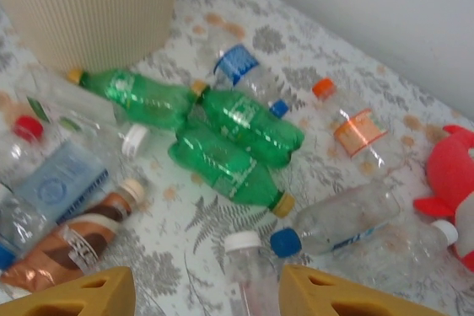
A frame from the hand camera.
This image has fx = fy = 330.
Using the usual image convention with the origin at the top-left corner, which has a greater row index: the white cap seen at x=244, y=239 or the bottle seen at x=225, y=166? the white cap
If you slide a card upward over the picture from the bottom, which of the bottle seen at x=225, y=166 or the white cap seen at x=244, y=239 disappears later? the bottle
